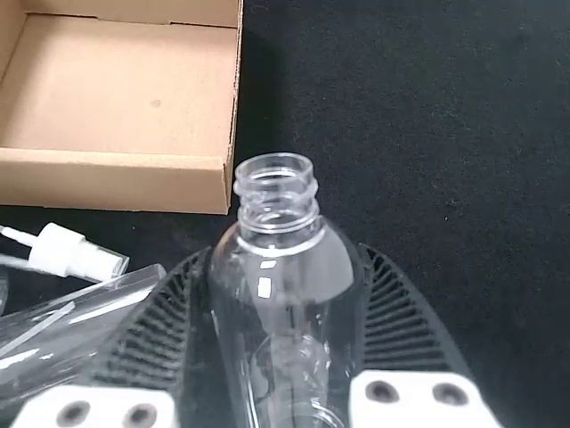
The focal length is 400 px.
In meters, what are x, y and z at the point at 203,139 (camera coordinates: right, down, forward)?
(-0.046, -0.042, 0.245)

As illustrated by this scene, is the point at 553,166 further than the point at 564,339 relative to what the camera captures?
Yes

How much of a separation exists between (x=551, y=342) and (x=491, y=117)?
0.453ft

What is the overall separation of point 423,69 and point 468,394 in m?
0.245

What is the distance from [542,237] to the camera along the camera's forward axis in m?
0.226

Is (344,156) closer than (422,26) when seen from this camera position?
Yes

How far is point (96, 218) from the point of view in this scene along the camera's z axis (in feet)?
0.725

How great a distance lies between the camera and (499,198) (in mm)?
235

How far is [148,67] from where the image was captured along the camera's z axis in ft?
0.872

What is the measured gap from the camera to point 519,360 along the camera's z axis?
19.8 centimetres

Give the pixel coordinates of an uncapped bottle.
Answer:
(274, 191)

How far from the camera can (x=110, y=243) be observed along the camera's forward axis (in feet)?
0.707

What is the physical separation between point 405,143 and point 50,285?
21.4 cm

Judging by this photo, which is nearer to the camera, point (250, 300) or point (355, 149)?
point (250, 300)

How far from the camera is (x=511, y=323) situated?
8.11 inches

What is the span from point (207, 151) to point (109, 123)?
0.206 feet

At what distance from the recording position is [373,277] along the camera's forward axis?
11.4 cm

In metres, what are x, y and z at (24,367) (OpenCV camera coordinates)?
(-0.115, 0.072, 0.183)
